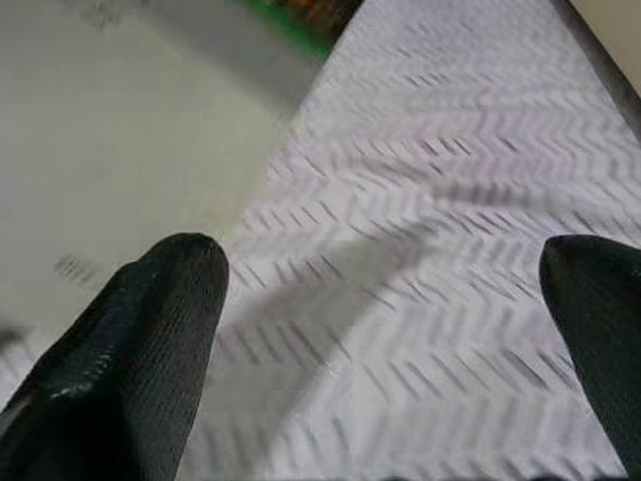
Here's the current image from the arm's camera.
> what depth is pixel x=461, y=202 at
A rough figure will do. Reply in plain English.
Somewhere near 45 centimeters.
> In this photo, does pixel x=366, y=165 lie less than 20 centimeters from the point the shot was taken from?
No
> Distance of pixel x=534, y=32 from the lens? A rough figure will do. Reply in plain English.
Estimated at 66 centimeters.
